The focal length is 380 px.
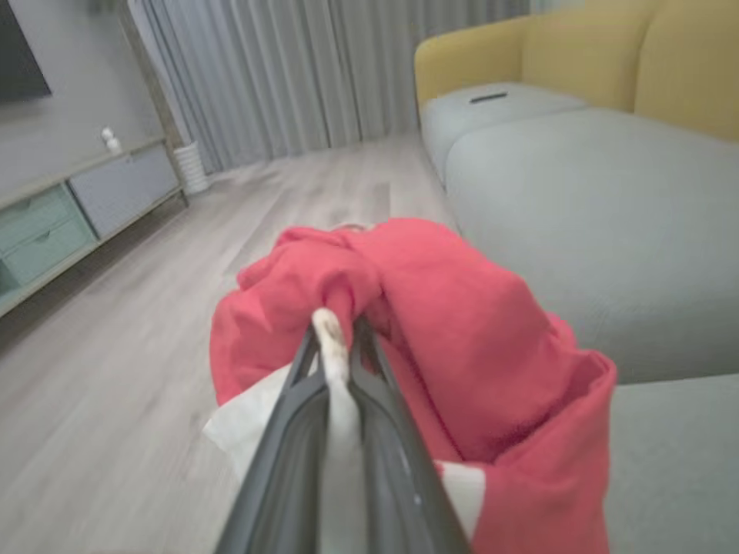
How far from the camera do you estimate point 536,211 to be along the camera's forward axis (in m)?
0.728

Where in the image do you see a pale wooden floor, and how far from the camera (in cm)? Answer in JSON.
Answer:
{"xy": [76, 385], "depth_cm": 107.4}

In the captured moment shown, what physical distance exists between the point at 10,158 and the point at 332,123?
2.429 meters

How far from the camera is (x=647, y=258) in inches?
20.54

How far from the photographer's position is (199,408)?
907 millimetres

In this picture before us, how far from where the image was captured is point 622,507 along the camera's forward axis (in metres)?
0.246

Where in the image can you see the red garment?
(455, 323)

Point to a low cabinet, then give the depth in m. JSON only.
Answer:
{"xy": [0, 239], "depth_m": 1.330}

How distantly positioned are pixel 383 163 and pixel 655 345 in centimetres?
237.8

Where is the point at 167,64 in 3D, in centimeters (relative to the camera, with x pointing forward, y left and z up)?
(324.3, 180.6, 191.3)

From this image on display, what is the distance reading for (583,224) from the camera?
0.630 metres

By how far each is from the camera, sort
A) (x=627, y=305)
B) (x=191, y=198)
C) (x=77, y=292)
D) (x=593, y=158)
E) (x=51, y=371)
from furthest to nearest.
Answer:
(x=191, y=198) > (x=77, y=292) > (x=51, y=371) > (x=593, y=158) > (x=627, y=305)

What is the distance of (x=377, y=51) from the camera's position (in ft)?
10.484

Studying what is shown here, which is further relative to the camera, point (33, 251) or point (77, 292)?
point (77, 292)

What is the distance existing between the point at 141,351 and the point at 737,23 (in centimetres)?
183.7

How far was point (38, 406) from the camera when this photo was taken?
1009 millimetres

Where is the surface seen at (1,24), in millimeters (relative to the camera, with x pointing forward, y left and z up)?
(1658, 1815, 1265)

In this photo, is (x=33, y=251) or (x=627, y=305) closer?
(x=627, y=305)

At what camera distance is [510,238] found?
0.750 m

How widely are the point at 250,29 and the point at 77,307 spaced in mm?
2730
